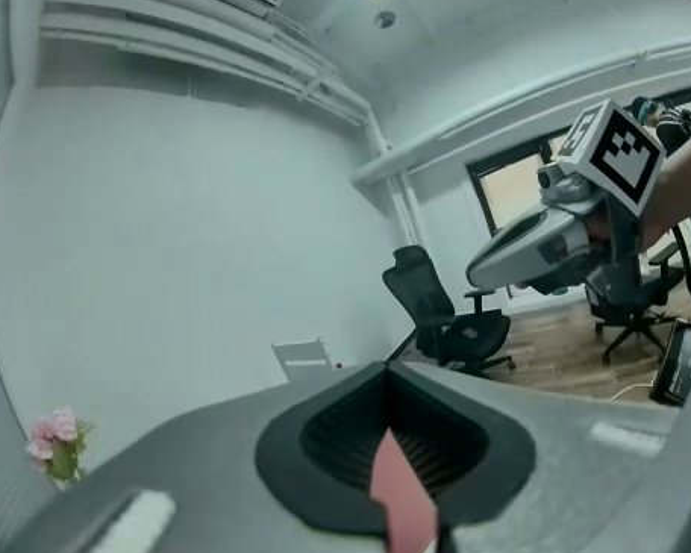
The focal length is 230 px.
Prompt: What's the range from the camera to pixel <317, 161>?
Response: About 2.0 m from the camera.

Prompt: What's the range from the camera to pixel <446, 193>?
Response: About 2.2 m from the camera.

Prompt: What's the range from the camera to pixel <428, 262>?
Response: About 1.6 m from the camera.

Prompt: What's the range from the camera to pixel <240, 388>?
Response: About 1.2 m from the camera.

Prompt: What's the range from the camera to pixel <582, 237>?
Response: About 0.1 m from the camera.

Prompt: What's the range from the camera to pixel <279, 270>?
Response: About 1.5 m from the camera.

